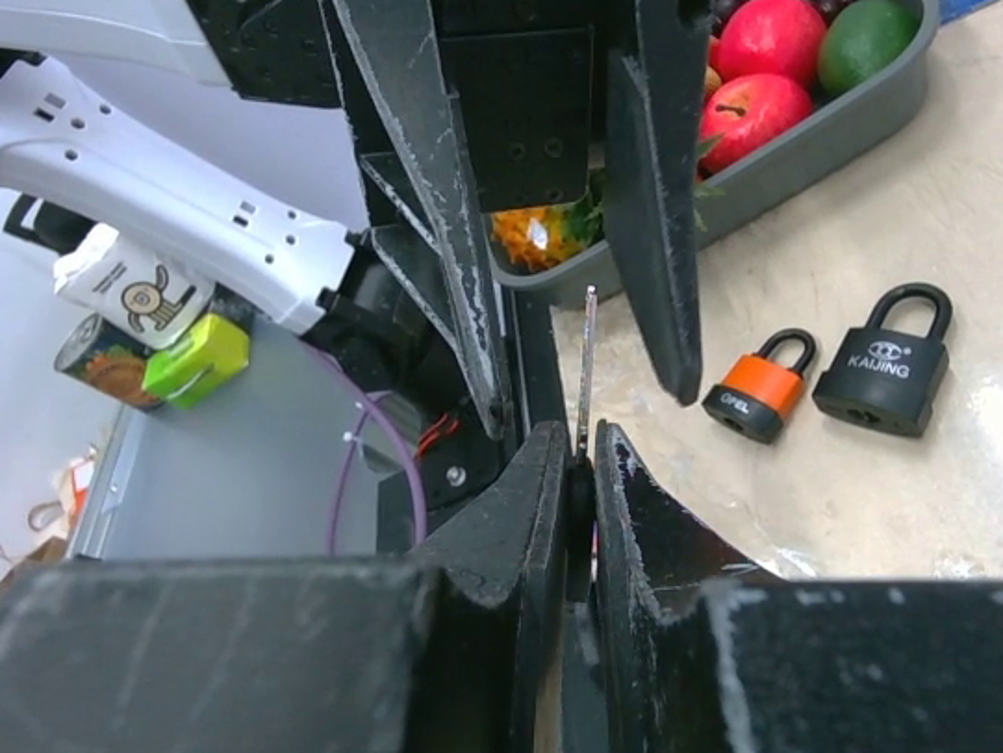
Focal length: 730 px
What gripper opening do I need for the black padlock at (885, 373)?

0.052 m

The orange padlock at (757, 395) width?

0.041 m

In terms of distance to the camera, which is greater: the fruit tray or the black padlock at (885, 373)?

The fruit tray

What's the distance from my viewpoint to the orange padlock at (757, 395)?

0.408 m

